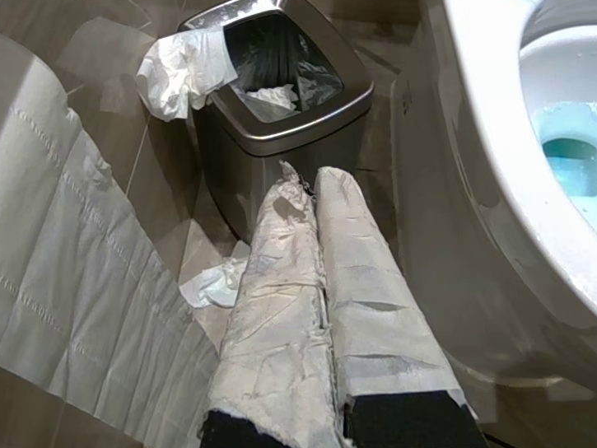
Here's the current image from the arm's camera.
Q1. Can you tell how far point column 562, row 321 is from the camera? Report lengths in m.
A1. About 0.386 m.

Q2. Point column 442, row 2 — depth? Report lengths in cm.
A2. 50.2 cm or so.

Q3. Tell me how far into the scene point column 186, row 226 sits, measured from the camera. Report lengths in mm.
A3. Somewhere near 818 mm.

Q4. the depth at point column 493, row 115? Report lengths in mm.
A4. 432 mm.

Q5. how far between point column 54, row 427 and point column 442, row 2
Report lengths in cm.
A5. Roughly 50.7 cm in a straight line.

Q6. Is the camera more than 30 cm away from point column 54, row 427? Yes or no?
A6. yes

